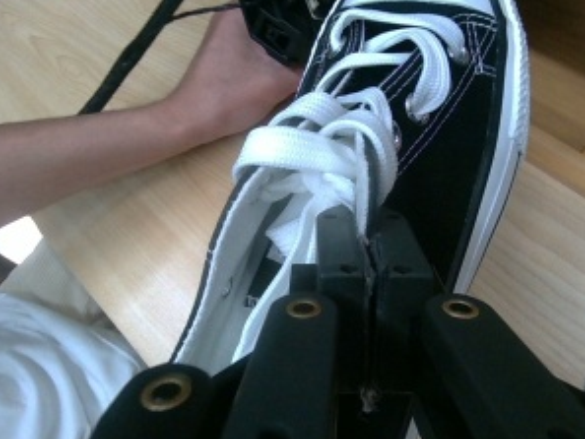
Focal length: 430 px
[request] Which one is closer to the lens, the spot at pixel (485, 172) or the spot at pixel (463, 329), in this image?
(A) the spot at pixel (463, 329)
(B) the spot at pixel (485, 172)
[reply] (A) the spot at pixel (463, 329)
[request] Find the depth of the spot at pixel (499, 339).
(A) 32 millimetres
(B) 63 millimetres
(C) 16 millimetres
[reply] (B) 63 millimetres
[request] For the spot at pixel (87, 166) and the spot at pixel (572, 286), how much farther from the camera is the first?
(A) 49 millimetres
(B) 28 millimetres
(C) 9 millimetres
(D) 16 millimetres
[reply] (A) 49 millimetres
[request] Distance of the spot at pixel (260, 266) from the lens?
(A) 38 millimetres
(B) 76 millimetres
(C) 152 millimetres
(D) 19 millimetres
[reply] (C) 152 millimetres
